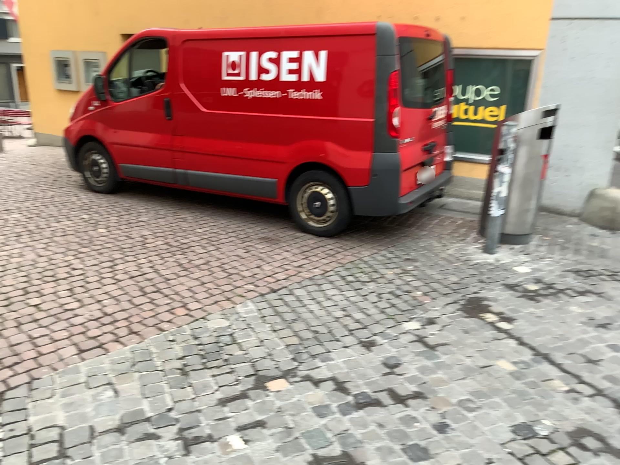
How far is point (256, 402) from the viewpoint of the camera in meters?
2.41

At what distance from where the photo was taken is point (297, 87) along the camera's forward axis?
179 inches

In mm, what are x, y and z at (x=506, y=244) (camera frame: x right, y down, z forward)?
(1895, 112, 4844)

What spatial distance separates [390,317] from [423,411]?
100cm

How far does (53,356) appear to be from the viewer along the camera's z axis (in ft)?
8.95

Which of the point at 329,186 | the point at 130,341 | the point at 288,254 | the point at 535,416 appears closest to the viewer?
the point at 535,416

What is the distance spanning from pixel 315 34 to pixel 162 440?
347 cm

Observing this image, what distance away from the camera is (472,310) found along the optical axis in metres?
3.48

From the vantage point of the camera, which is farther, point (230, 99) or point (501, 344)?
point (230, 99)

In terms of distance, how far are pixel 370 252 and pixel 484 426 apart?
2.39 metres

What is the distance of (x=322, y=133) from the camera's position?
4590 mm

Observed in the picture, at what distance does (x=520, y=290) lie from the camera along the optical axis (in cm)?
384

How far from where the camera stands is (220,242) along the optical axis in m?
4.64

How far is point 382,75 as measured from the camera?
4258 millimetres

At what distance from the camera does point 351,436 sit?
2.20 meters

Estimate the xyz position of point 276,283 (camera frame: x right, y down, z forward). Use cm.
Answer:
(-21, 37, 381)

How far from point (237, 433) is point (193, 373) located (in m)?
0.54

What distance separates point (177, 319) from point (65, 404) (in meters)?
0.93

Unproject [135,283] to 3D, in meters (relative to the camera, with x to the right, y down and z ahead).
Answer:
(-1.22, 0.36, 3.71)

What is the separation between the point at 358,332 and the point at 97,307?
168 centimetres

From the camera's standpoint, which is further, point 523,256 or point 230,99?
point 230,99

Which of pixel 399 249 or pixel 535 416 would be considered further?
pixel 399 249

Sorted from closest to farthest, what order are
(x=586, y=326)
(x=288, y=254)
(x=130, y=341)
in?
(x=130, y=341), (x=586, y=326), (x=288, y=254)
